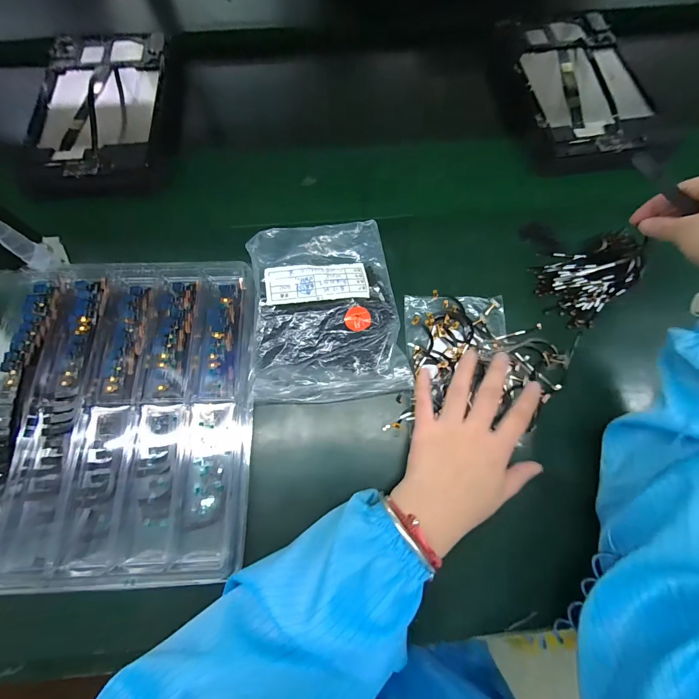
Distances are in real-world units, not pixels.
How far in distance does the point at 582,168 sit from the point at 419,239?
194 millimetres

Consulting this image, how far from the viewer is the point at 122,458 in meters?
0.268

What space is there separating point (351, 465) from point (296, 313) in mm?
148

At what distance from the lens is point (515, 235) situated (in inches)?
14.33

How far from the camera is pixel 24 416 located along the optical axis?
10.68 inches

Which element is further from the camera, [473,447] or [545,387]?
[545,387]

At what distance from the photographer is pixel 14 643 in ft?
1.019

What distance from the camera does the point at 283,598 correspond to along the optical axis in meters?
0.201

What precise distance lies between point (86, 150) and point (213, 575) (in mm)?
462

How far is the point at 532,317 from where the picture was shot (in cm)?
33.2

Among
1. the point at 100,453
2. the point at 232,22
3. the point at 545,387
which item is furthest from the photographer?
the point at 232,22

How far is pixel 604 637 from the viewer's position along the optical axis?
0.212 meters

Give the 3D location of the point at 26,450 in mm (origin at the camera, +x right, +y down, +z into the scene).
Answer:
(-261, 82, 268)

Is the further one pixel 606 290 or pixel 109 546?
pixel 606 290

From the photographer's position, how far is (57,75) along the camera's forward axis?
42.4 cm

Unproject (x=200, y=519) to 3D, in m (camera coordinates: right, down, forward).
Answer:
(-0.117, 0.134, 0.261)

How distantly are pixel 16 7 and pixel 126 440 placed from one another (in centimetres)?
128.6

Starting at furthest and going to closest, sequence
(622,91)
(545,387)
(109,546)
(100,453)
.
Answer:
(622,91) > (545,387) > (100,453) > (109,546)

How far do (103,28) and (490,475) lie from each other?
1.510 metres

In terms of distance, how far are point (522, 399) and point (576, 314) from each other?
0.405 ft

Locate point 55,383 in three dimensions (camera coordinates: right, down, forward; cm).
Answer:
(-26.0, 3.0, 29.3)

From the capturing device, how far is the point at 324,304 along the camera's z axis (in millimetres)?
316

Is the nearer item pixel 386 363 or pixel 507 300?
pixel 386 363
